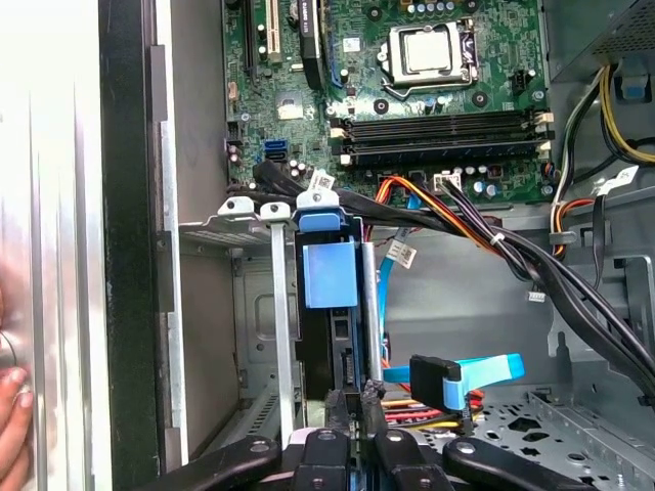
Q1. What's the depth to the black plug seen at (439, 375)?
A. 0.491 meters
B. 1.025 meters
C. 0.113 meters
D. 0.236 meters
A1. C. 0.113 meters

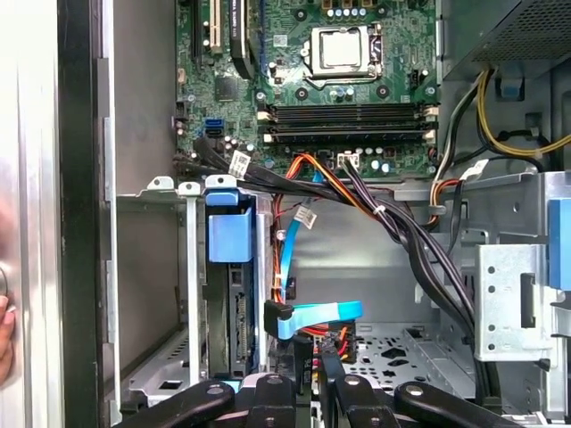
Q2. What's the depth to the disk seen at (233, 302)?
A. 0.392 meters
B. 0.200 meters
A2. B. 0.200 meters

